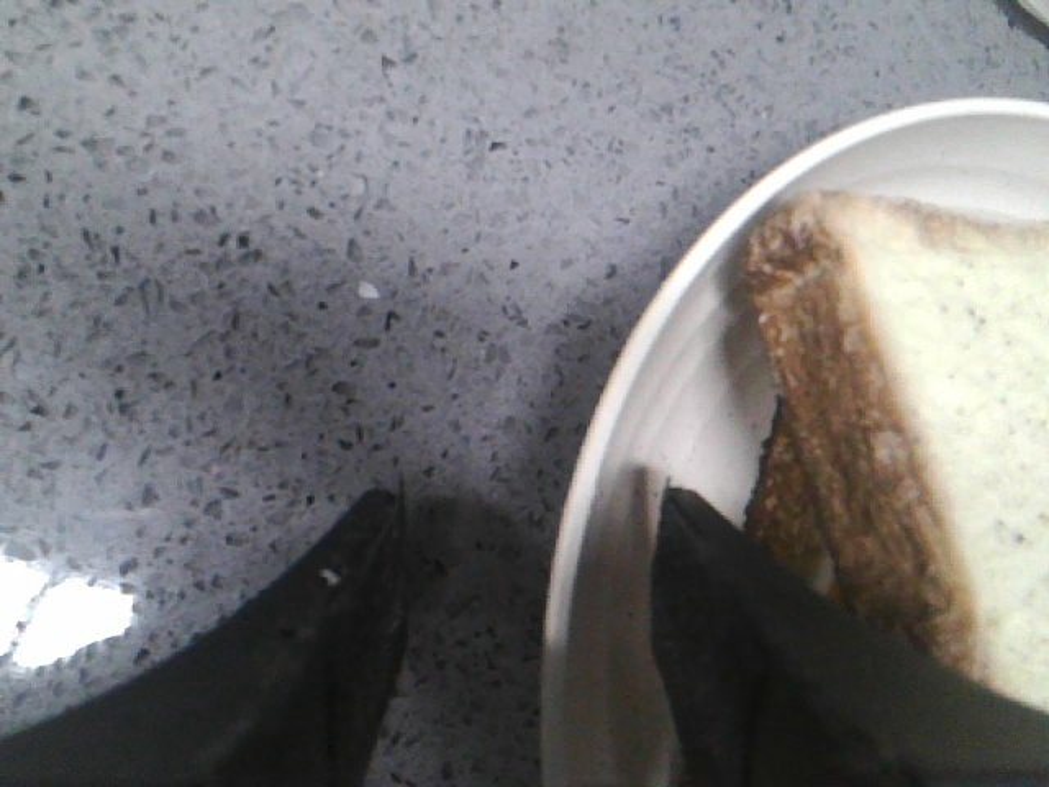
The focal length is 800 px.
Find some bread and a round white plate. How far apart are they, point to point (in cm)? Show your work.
Bread: pixel (905, 310), depth: about 11.6 cm
Round white plate: pixel (682, 413), depth: about 14.0 cm
Offset in the image plane: about 3.2 cm
Depth offset = 14.0 - 11.6 = 2.4 cm
Total distance = sqrt(offset in the image plane^2 + depth offset^2) = sqrt(3.2^2 + 2.4^2) = 4.0 cm
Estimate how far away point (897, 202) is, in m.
0.126
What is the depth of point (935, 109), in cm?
14.0
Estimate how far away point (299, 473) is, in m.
0.125
